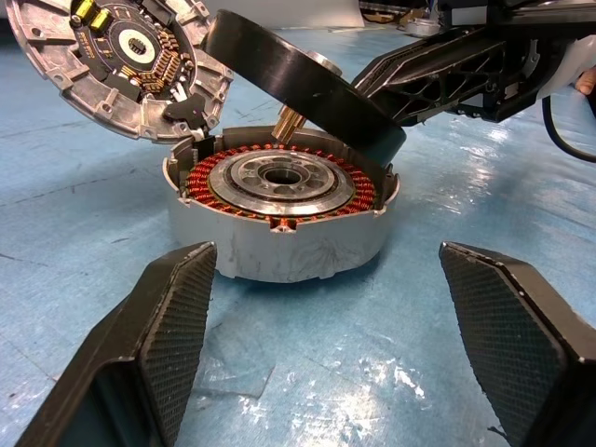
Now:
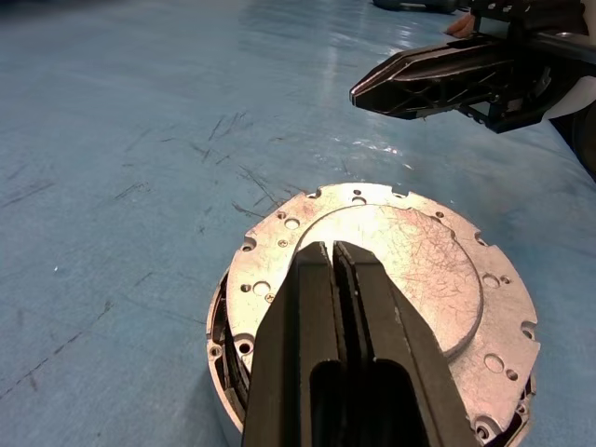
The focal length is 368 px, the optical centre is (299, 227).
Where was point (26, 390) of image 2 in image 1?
[65, 195]
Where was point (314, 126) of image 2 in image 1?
hidden
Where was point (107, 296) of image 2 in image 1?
[135, 169]
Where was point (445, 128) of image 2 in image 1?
[474, 129]
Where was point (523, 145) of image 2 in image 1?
[555, 149]
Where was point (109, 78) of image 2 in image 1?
hidden
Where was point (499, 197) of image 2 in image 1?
[499, 174]
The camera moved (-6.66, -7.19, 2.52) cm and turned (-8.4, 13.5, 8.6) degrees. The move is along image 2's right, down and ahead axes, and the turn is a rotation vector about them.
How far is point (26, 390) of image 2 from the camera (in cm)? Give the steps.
In image 1: (65, 195)
Lens distortion: small
Without the rotation = (65, 195) rotated by (8.4, -13.5, -8.6) degrees = (-95, 178)
Disparity in y = 178 - 390 = -212 px
Pixels from centre = 178 - 227 = -49 px
Depth = (focal length * move down - pixels from centre * move ahead) / disparity = (368 * (-7.19) - (-49) * 2.52) / (-212) = (-2645.92 - (-123.48)) / (-212) = -2522.44 / (-212) = 11.9 cm
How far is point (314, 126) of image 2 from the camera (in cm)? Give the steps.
In image 1: hidden, so can't triangulate
Depth by eye: about 29.4 cm
